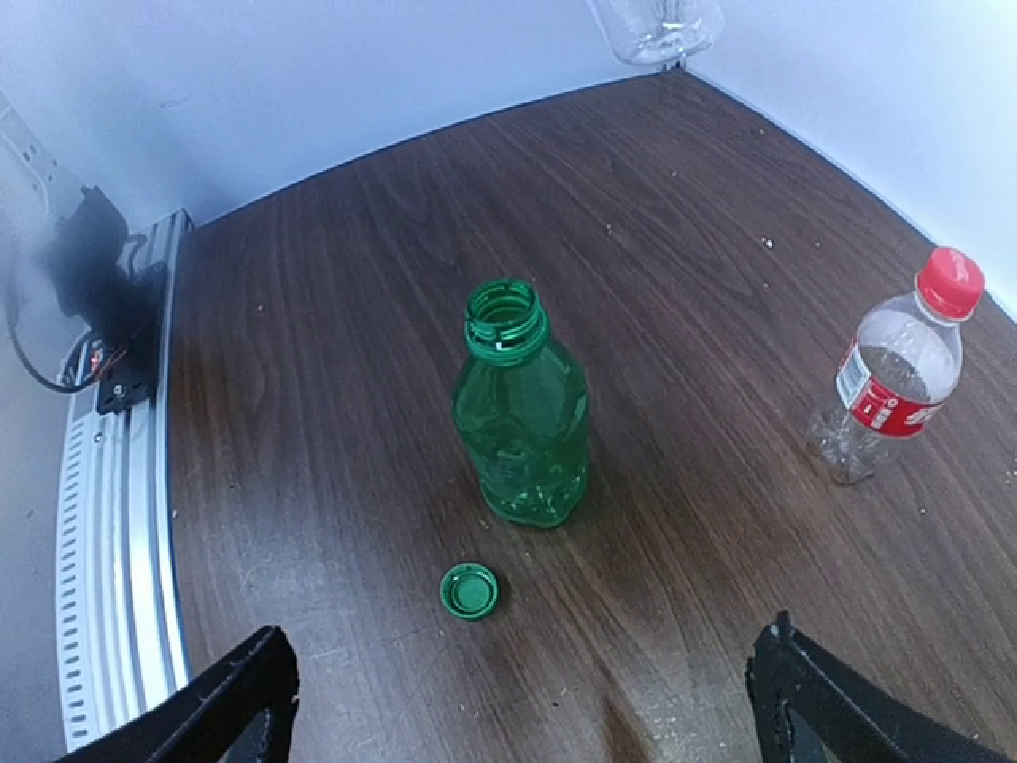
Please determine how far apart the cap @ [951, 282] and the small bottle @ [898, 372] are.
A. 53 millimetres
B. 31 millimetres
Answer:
A.
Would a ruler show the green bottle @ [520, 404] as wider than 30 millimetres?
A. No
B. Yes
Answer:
B.
